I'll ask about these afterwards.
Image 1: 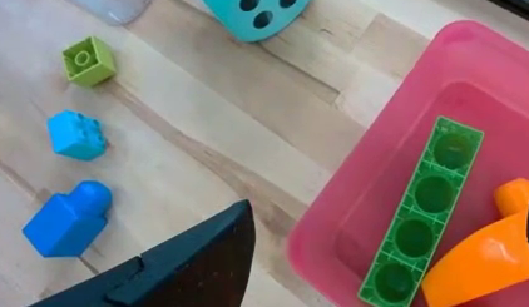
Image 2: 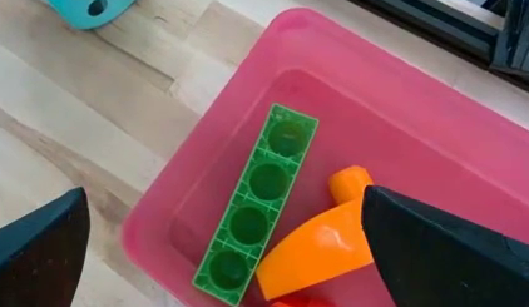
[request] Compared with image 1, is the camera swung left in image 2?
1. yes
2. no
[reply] 2.
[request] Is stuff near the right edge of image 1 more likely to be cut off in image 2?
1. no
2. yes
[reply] 1.
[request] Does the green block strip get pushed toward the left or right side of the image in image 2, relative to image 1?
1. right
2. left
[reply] 2.
